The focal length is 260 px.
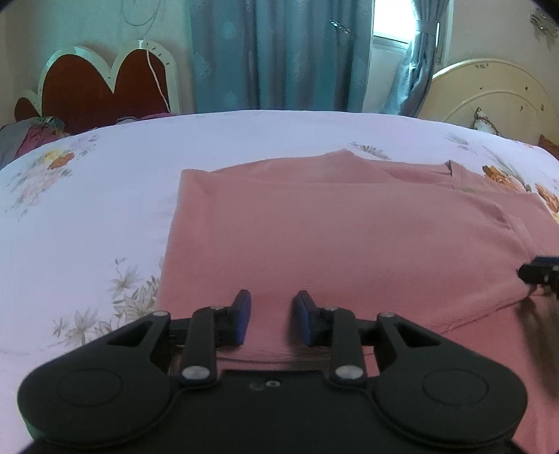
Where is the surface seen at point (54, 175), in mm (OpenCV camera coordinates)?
(-363, -99, 310)

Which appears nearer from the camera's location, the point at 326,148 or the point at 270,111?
the point at 326,148

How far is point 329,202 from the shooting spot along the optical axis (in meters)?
0.231

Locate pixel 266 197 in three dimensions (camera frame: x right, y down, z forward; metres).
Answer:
(-0.007, -0.035, 0.238)

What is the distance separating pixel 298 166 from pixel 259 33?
1056 millimetres

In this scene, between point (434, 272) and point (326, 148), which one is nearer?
point (434, 272)

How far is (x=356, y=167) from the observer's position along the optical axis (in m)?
0.282

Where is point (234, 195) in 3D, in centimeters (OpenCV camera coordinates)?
(-3.6, -3.8, 23.9)

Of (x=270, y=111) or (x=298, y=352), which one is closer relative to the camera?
(x=298, y=352)

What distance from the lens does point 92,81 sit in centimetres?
100.6

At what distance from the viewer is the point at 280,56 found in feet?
3.336

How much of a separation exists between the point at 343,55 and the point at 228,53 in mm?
532

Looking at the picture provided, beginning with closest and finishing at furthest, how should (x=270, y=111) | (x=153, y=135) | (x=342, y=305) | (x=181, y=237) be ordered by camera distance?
(x=342, y=305) → (x=181, y=237) → (x=153, y=135) → (x=270, y=111)

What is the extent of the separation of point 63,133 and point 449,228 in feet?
5.823

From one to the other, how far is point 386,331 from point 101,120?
1.653 m

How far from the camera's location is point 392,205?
22.6 centimetres

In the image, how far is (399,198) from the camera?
234mm

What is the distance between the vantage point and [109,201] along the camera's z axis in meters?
0.253

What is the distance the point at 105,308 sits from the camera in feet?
0.508

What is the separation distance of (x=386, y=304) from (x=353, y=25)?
1258 millimetres

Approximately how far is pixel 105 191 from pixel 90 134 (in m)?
0.302

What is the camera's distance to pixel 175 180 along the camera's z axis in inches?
11.02

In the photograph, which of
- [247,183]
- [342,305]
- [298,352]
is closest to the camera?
[298,352]
